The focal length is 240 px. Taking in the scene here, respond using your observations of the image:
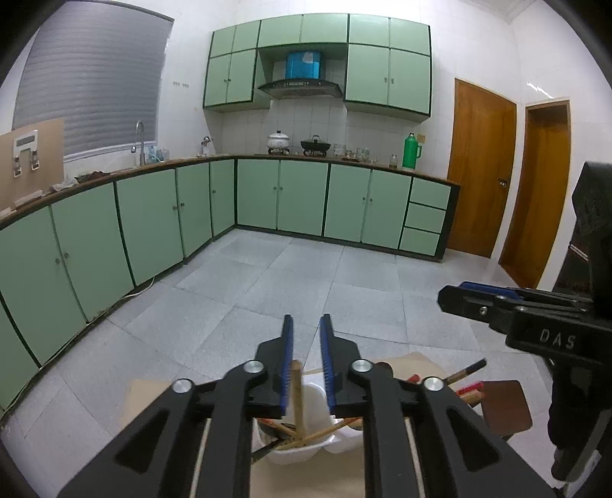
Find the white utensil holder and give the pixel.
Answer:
(300, 454)

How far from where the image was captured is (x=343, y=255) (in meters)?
2.031

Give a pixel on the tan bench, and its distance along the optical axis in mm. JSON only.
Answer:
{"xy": [145, 395], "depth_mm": 269}

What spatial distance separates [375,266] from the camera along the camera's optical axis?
1.889 metres

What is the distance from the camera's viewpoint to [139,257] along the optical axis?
4.003 feet

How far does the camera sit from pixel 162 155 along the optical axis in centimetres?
168.6

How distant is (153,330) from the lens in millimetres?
1018

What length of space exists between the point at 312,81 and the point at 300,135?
0.701 meters

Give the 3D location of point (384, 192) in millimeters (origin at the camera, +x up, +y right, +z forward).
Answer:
(588, 684, 1909)

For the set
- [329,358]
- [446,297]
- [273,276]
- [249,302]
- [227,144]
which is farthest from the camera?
[227,144]

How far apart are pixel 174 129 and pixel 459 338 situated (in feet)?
9.457

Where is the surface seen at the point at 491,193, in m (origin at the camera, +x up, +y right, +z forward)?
(0.780, 2.174, 2.020)

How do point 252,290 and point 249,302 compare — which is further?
point 252,290

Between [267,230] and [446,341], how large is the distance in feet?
6.262

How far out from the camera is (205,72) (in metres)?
1.805

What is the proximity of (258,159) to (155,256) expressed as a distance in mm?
1311

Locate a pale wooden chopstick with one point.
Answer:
(297,398)

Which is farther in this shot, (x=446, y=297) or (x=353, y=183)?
(x=353, y=183)

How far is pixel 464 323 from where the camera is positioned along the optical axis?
48.85 inches

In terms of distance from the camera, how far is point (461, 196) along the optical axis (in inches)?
85.17
